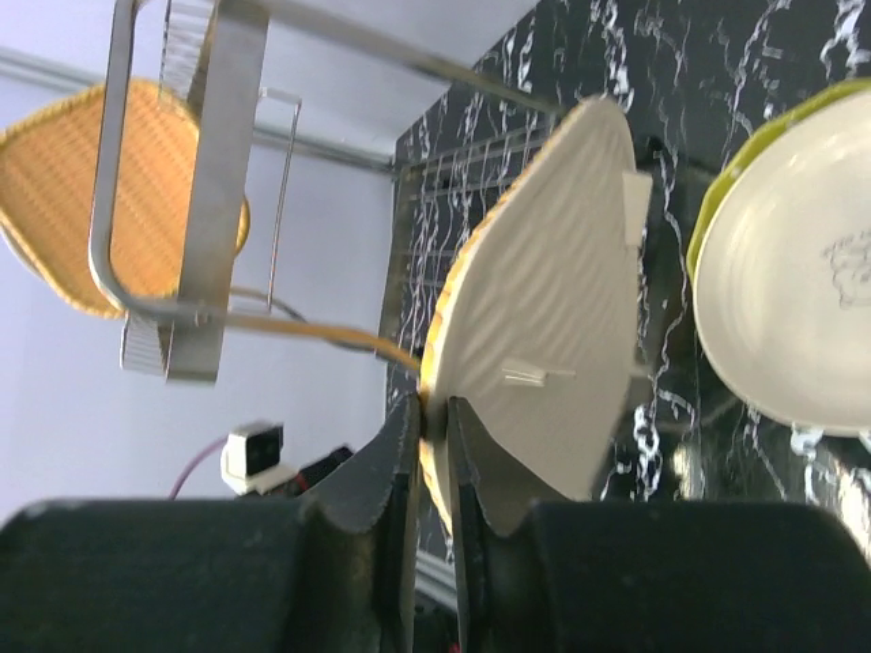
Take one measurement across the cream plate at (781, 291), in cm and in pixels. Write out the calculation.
Actual size ≈ 18.7 cm
Edge pixels: (782, 136), (782, 421)
Size in pixels = 421 - 136 = 285 px
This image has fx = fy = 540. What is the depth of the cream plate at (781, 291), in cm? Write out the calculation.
Distance = focal length * actual size / size in pixels = 540 * 18.7 / 285 = 35.4 cm
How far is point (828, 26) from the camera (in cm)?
36.3
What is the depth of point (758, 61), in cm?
40.2
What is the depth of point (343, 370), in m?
0.979
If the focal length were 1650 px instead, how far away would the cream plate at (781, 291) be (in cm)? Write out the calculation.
Distance = focal length * actual size / size in pixels = 1650 * 18.7 / 285 = 108.3 cm
